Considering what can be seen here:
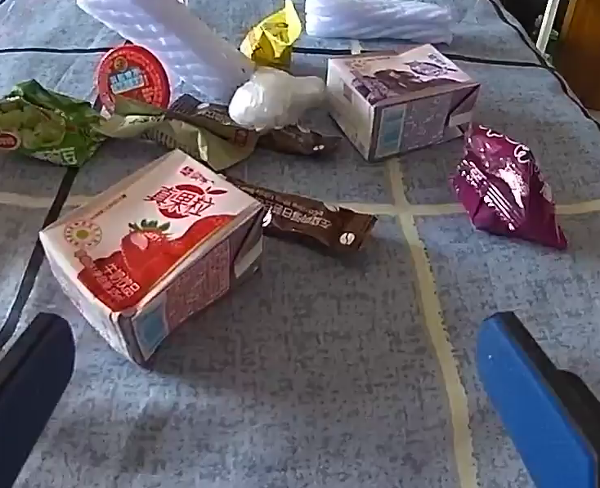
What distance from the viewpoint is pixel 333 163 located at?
254 millimetres

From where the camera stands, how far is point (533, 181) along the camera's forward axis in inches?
7.66

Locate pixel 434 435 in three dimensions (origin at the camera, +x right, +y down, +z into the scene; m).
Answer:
(0.046, 0.067, 0.161)

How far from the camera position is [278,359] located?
17.9cm

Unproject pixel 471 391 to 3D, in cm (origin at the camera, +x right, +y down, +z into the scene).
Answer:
(6.3, 5.6, 17.3)

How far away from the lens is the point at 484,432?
0.162 m

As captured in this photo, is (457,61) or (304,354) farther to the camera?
(457,61)

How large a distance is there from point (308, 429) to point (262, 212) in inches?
3.16

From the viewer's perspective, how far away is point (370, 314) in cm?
19.6

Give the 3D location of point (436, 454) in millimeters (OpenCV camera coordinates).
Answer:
(46, 72, 156)

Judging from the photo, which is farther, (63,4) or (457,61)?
(63,4)

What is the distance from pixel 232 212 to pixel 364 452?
96 mm

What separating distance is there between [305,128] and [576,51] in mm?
1223

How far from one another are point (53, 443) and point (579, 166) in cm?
29.8

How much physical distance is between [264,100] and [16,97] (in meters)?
0.123

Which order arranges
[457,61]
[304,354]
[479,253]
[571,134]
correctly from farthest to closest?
1. [457,61]
2. [571,134]
3. [479,253]
4. [304,354]

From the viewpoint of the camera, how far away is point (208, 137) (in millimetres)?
240

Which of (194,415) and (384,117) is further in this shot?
(384,117)

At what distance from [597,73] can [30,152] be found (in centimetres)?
141.2

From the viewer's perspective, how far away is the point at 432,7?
1.072 ft

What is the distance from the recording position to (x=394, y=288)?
0.672 ft

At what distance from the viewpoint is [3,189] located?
0.225 metres

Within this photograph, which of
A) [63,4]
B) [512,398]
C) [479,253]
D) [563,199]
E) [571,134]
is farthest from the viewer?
[63,4]
